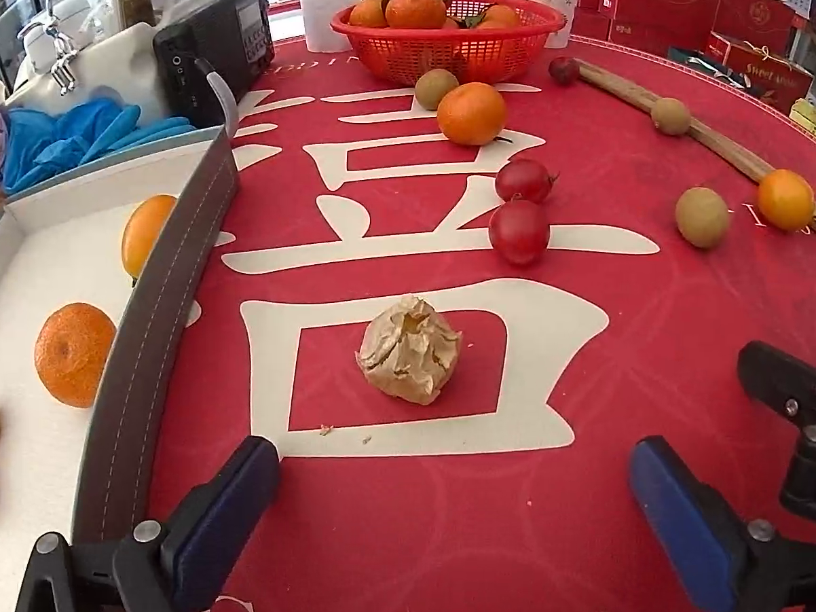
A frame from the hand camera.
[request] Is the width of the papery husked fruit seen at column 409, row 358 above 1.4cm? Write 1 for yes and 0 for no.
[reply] 1
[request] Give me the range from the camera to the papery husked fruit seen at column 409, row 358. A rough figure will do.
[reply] ~10cm
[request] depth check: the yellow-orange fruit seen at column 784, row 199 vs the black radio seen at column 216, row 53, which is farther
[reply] the black radio
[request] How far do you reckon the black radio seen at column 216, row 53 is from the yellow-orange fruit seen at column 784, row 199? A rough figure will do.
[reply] ~36cm
